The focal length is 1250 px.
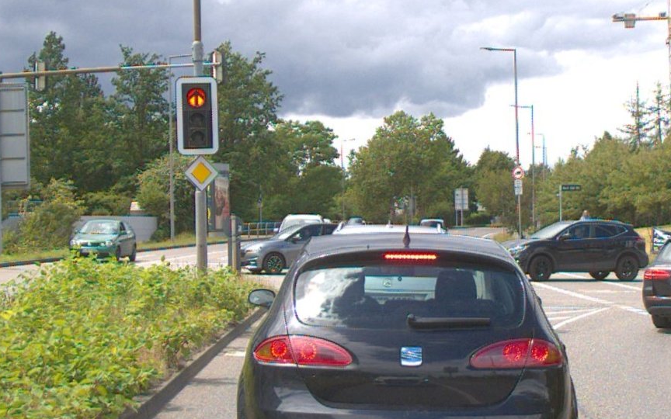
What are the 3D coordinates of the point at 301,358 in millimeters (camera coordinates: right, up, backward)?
(-160, -675, -5974)

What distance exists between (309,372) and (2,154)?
39449 millimetres

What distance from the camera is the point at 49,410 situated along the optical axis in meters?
6.82

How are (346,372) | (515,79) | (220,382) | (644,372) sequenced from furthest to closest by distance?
(515,79)
(644,372)
(220,382)
(346,372)

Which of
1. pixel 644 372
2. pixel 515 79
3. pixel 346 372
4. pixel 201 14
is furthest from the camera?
pixel 515 79

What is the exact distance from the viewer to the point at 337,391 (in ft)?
19.6

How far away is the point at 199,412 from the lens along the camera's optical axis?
10086mm

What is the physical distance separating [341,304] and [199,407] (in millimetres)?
4154

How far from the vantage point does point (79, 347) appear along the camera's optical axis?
375 inches

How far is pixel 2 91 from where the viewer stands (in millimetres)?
43695

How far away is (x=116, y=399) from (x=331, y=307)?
204 cm

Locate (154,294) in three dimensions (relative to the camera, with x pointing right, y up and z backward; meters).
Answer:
(-2.25, -1.01, -15.66)

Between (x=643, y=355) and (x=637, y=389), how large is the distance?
10.0 ft

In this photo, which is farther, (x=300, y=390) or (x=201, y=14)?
(x=201, y=14)

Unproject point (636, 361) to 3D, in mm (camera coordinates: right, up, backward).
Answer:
(3442, -1654, -14221)

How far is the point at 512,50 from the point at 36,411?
62037mm

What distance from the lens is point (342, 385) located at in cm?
588

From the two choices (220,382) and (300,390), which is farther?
(220,382)

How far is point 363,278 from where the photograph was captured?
7.49 metres

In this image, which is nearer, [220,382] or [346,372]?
[346,372]

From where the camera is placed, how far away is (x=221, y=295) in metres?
17.2

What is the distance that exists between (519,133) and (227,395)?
57.6 metres

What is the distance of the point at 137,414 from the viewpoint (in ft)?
29.5
